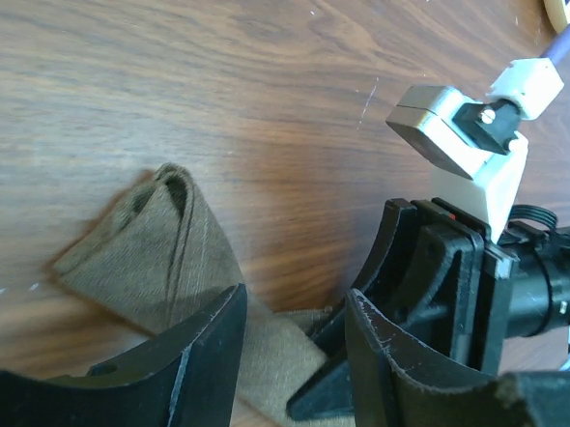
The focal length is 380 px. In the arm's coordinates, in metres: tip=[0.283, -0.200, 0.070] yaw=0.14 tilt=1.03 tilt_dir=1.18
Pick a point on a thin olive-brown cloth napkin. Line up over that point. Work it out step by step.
Thin olive-brown cloth napkin: at (159, 251)
Where the gripper would land: (236, 284)
Error right in the picture ≈ -0.038 m
Error up in the picture ≈ 0.017 m
Picture right, in the arm's axes = (cos(yaw), sin(yaw)) = (cos(0.14), sin(0.14)) = (0.990, 0.140)
Picture up, in the arm's axes = (-sin(yaw), cos(yaw)) = (-0.140, 0.990)
Move = error right × picture right + error up × picture up = -0.038 × (0.990, 0.140) + 0.017 × (-0.140, 0.990) = (-0.040, 0.012) m
New position = tip + move = (0.283, -0.200) + (-0.040, 0.012) = (0.243, -0.188) m
Distance to move = √((-0.040)² + 0.012²) = 0.042 m
Lined up to begin with (within 0.02 m)? 0.042 ≥ 0.02, so no
